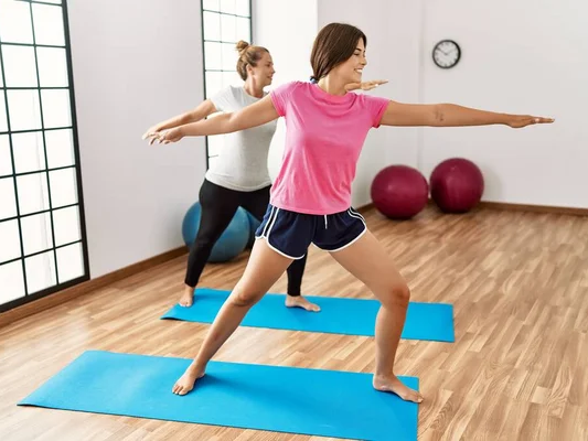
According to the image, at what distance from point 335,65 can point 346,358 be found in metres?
1.39

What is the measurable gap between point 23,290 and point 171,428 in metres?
1.71

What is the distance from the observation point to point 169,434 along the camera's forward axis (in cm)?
234

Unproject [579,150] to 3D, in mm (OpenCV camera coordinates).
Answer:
(2733, -670, 6308)

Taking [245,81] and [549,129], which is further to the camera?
[549,129]

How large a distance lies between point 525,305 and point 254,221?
1962 mm

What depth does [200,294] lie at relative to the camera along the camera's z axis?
3933mm

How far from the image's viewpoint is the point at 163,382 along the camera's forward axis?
274cm

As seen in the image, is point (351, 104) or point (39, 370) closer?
point (351, 104)

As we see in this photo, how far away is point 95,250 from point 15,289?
581 mm

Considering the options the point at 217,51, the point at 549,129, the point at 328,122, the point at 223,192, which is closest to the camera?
the point at 328,122

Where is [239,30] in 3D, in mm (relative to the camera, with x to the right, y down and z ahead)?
(-452, -1592, 5506)

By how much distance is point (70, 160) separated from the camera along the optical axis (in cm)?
389

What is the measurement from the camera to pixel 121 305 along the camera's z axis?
381 centimetres

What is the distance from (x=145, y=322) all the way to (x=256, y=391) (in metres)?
1.09

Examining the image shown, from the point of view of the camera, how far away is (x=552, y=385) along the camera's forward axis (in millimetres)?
2735

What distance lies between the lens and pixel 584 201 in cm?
639

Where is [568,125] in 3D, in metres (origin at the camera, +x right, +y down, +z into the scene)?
(2.63, -0.91, 6.31)

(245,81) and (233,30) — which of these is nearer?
(245,81)

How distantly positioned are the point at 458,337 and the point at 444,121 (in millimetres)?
1364

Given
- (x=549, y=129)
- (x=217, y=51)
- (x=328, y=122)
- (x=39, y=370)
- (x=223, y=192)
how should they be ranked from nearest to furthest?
(x=328, y=122) < (x=39, y=370) < (x=223, y=192) < (x=217, y=51) < (x=549, y=129)

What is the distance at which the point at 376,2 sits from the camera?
6460mm

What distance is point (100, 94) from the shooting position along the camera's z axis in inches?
158
